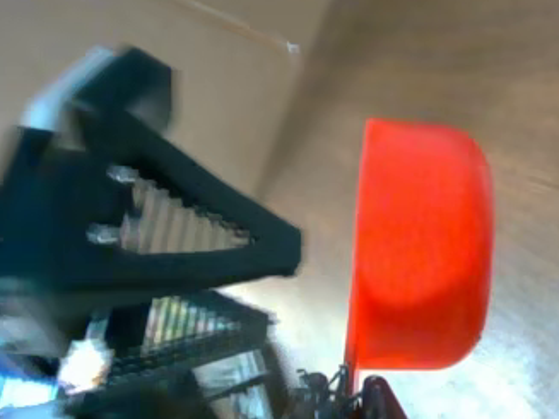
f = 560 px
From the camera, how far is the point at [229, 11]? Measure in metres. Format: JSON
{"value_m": 0.855}
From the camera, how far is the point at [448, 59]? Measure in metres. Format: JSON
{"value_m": 0.420}
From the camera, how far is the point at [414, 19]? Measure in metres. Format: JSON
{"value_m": 0.513}
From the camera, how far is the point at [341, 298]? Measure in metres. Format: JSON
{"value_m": 0.475}
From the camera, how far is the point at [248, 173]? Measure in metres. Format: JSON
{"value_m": 0.927}
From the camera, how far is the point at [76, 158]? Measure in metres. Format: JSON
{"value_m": 0.177}
